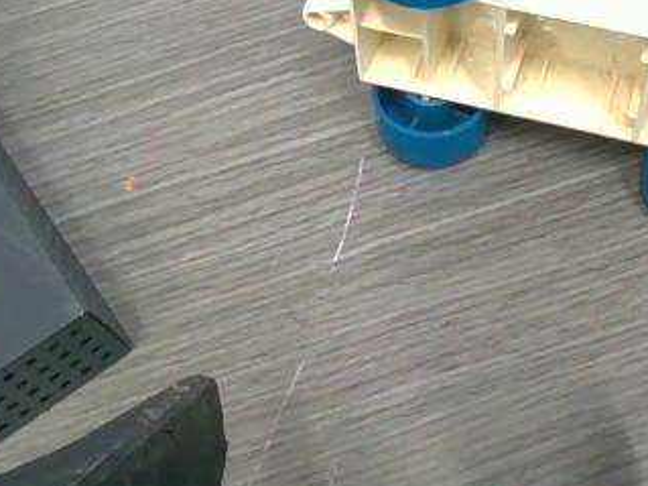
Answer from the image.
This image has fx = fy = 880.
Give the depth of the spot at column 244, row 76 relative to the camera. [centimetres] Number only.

23.1

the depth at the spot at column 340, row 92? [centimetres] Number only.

22.4

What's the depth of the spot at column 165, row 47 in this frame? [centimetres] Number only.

23.9

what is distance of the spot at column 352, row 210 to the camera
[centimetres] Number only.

20.9

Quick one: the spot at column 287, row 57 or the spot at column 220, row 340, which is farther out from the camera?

spot at column 287, row 57

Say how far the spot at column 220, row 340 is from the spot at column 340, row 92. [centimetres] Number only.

6.9

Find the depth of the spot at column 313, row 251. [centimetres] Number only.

20.6

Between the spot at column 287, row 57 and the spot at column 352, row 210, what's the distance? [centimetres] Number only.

4.8

